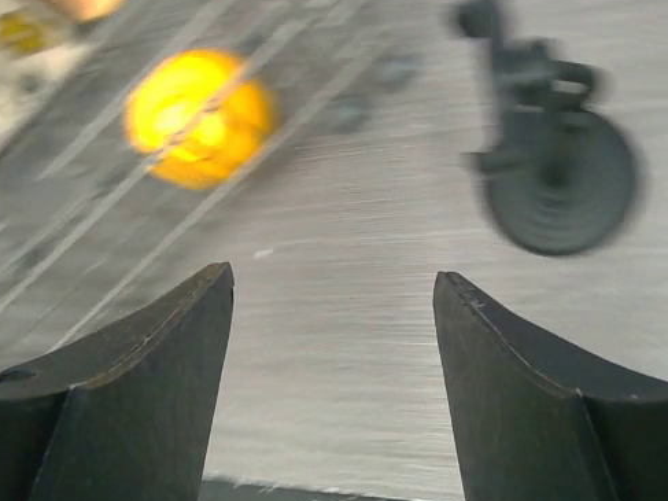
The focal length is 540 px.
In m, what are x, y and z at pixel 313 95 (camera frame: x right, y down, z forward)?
(-0.018, -0.138, 0.470)

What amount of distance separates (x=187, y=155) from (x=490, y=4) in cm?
23.9

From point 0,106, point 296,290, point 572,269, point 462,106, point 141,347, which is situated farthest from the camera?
point 0,106

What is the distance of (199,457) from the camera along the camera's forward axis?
0.406 feet

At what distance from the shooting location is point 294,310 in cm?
45.5

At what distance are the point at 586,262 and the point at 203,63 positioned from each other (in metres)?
0.315

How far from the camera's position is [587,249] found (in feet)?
1.236

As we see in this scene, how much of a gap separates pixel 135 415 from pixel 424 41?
0.427m

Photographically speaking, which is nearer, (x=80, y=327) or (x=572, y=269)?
(x=572, y=269)

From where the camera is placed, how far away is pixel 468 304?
116 mm

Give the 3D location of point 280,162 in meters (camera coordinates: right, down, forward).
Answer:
(-0.047, -0.078, 0.476)

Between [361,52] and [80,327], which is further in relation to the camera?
[80,327]

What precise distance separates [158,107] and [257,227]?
13.8 centimetres

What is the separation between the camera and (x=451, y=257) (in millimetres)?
416

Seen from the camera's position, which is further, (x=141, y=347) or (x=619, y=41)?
(x=619, y=41)

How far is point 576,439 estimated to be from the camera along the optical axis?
0.061 meters

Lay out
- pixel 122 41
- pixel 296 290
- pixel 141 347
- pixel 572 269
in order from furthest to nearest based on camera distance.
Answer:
pixel 122 41
pixel 296 290
pixel 572 269
pixel 141 347

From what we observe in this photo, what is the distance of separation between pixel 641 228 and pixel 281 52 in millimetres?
332

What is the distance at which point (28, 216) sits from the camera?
0.571 metres

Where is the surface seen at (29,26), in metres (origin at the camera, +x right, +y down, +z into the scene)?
(-0.268, -0.197, 0.462)

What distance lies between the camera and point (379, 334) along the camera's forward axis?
0.428 meters

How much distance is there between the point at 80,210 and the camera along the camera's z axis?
0.543 m

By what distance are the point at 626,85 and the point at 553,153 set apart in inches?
3.06
